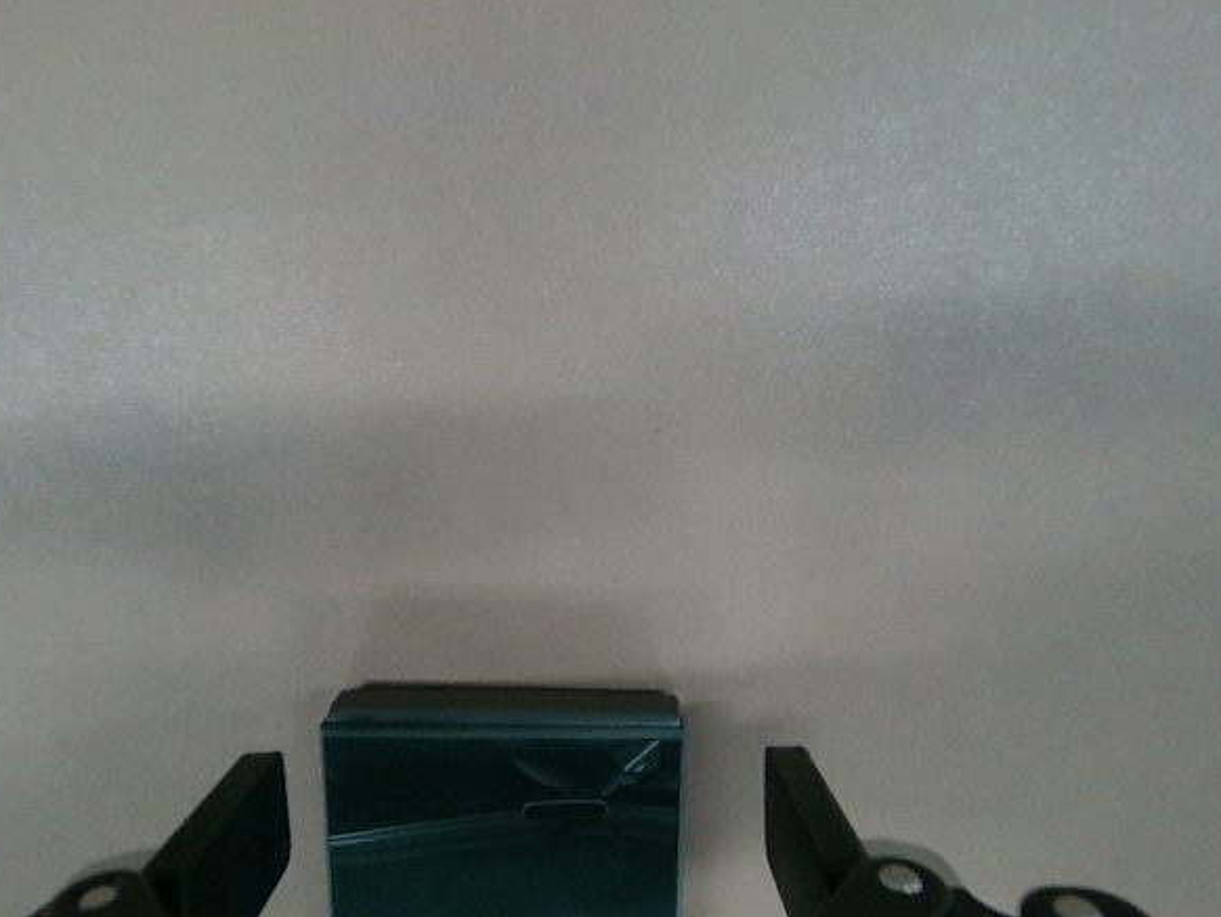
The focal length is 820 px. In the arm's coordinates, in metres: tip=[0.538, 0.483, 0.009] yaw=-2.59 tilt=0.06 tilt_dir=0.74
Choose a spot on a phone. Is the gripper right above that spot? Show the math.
Phone: at (504, 823)
Where the gripper would land: (526, 764)
Offset right in the picture ≈ -0.004 m
Offset up in the picture ≈ -0.008 m
Picture right, in the arm's axes = (cos(yaw), sin(yaw)) = (cos(-2.59), sin(-2.59)) = (-0.852, -0.524)
Picture up, in the arm's axes = (-sin(yaw), cos(yaw)) = (0.524, -0.852)
Move = offset right * picture right + offset up * picture up = -0.004 * (-0.852, -0.524) + (-0.008) * (0.524, -0.852) = (-0.001, 0.009) m
New position = tip + move = (0.538, 0.483) + (-0.001, 0.009) = (0.537, 0.492) m
Distance to move = sqrt((-0.001)^2 + 0.009^2) = 0.009 m
Lined up (within 0.02 m)? 0.009 < 0.02, so yes
